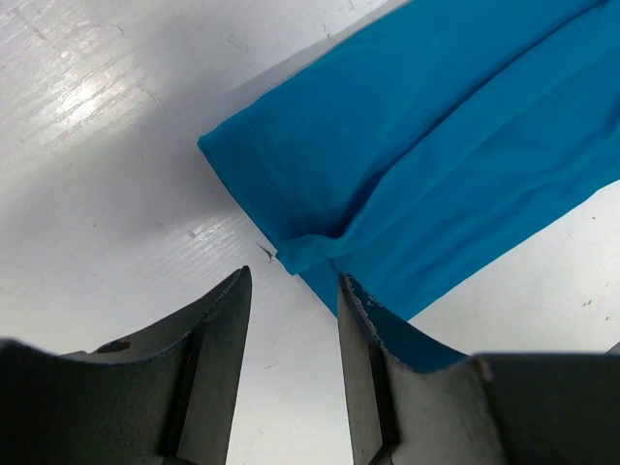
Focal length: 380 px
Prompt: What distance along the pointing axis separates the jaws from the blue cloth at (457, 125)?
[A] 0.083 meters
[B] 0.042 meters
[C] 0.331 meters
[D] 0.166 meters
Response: [A] 0.083 meters

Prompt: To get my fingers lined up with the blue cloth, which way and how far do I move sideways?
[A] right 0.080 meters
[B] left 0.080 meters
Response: [A] right 0.080 meters

